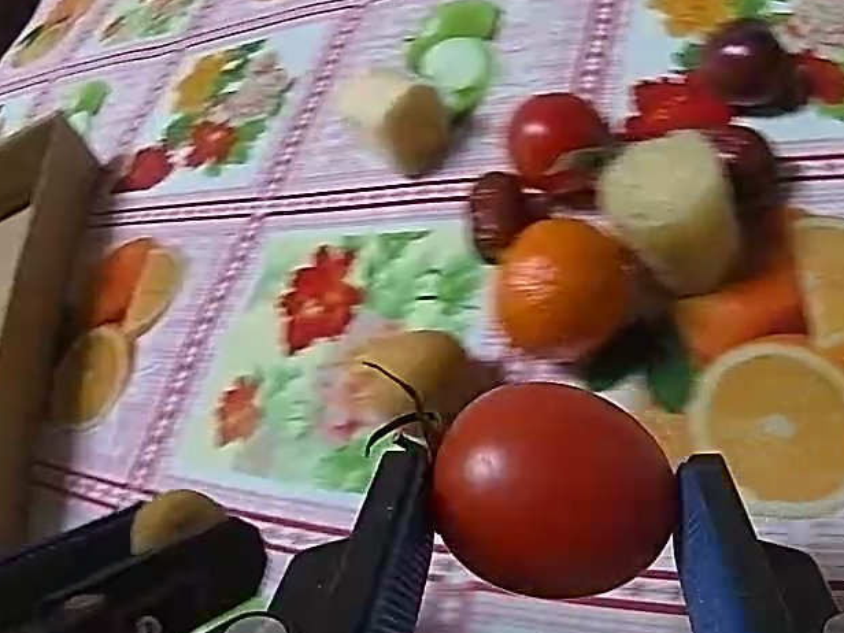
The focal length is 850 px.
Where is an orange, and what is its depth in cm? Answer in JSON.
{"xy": [559, 284], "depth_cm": 19.9}
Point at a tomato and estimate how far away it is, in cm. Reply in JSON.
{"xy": [551, 488], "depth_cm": 10.7}
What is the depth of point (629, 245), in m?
0.208
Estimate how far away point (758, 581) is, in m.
0.085
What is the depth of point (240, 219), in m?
0.310
